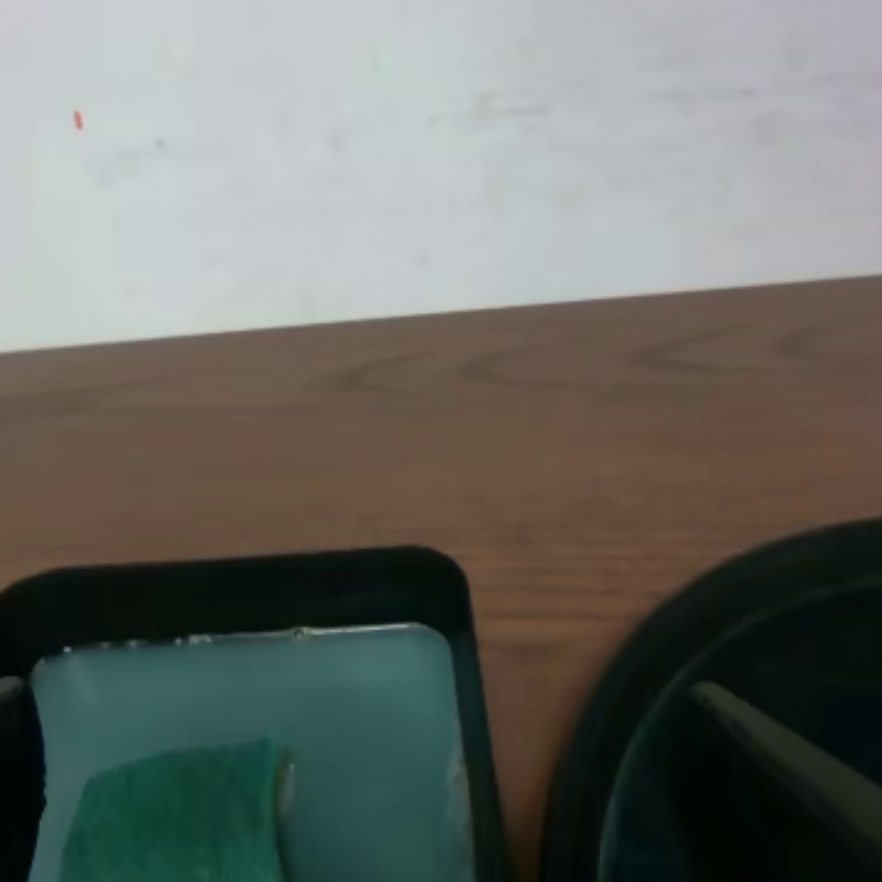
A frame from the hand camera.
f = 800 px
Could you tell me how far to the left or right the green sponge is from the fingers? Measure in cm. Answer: left by 5.4
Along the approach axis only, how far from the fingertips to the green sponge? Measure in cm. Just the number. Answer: 9.2
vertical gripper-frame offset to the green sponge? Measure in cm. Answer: down by 13.3
